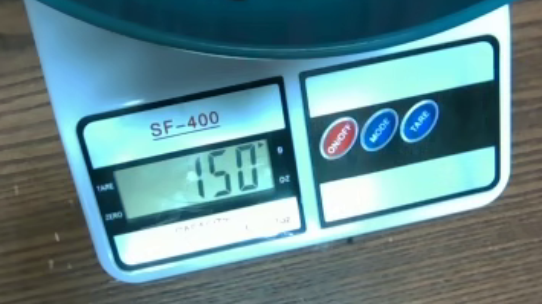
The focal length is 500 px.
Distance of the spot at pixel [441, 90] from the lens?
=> 18 cm.
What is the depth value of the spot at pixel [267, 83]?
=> 17 cm.
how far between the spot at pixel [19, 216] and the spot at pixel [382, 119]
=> 14 cm.
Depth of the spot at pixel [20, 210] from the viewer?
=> 18 cm.
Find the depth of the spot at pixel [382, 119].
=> 18 cm.
